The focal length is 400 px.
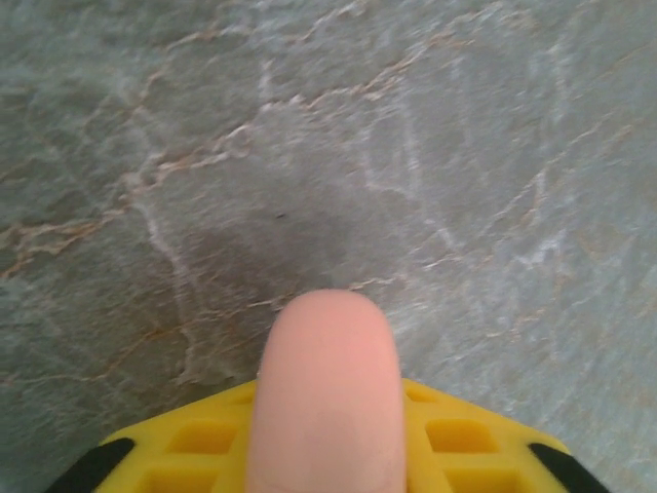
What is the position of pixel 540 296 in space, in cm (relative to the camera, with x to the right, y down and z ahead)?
(9.1, 2.0, 16.8)

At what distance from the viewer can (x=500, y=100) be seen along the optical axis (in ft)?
0.425

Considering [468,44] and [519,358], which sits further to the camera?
[519,358]

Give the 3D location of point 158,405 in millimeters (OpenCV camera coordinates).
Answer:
(-35, 33, 85)

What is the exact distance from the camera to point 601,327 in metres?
0.211

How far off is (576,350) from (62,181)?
22.4 centimetres

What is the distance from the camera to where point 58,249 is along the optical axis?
7.0 cm

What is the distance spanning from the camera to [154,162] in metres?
0.076

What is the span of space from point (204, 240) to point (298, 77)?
0.135 ft

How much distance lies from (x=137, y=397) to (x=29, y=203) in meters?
0.043

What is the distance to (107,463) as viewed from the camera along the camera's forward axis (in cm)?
5.5

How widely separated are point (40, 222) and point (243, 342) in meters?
0.047

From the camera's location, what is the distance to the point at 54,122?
0.066 meters

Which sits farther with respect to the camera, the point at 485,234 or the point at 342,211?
the point at 485,234

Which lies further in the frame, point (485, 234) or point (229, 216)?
point (485, 234)

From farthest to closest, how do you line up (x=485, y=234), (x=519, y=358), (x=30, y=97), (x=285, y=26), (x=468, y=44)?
(x=519, y=358) > (x=485, y=234) > (x=468, y=44) > (x=285, y=26) > (x=30, y=97)

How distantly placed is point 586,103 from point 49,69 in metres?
0.180

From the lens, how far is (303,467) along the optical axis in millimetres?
48

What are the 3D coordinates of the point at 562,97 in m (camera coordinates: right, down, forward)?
(0.089, -0.056, 0.149)

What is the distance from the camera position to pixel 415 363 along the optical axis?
0.427ft

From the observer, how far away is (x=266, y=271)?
0.307 feet

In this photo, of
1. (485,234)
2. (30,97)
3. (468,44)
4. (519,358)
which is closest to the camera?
(30,97)

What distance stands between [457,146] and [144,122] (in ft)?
0.289
